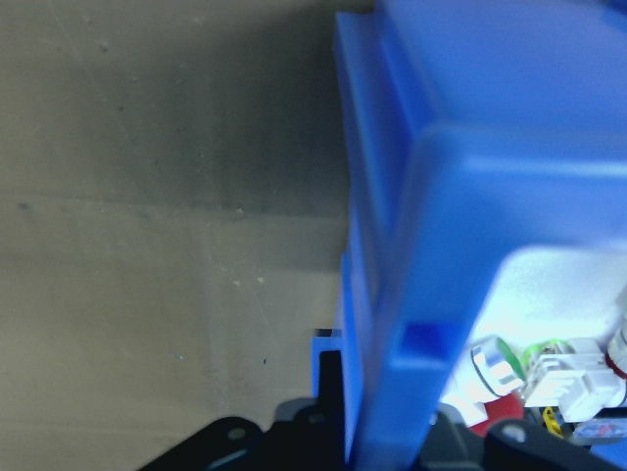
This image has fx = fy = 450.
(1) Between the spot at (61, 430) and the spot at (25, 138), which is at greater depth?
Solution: The spot at (61, 430).
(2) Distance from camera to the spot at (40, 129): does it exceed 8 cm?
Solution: Yes.
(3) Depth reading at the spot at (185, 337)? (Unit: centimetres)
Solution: 29.5 cm.
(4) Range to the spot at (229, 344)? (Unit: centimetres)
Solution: 30.1 cm.
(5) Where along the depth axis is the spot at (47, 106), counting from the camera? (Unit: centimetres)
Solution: 19.2 cm.
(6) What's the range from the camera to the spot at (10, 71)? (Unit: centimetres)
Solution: 18.2 cm.
